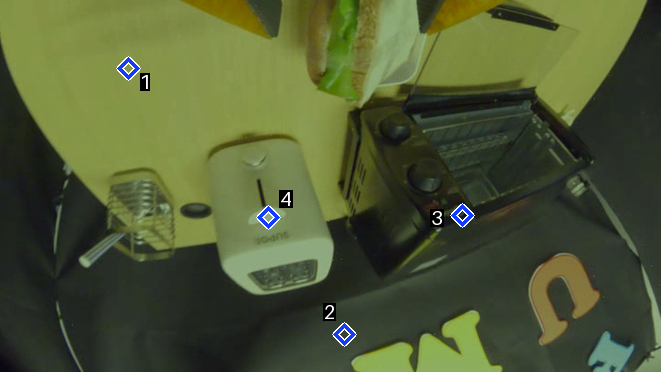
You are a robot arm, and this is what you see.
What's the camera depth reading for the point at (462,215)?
25.8 cm
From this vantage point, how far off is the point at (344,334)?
58.4 cm
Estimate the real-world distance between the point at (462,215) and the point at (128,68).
35.5 cm
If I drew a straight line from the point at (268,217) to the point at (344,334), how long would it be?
46.8 cm
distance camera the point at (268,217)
28.3 cm
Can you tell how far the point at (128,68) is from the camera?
20.3 cm
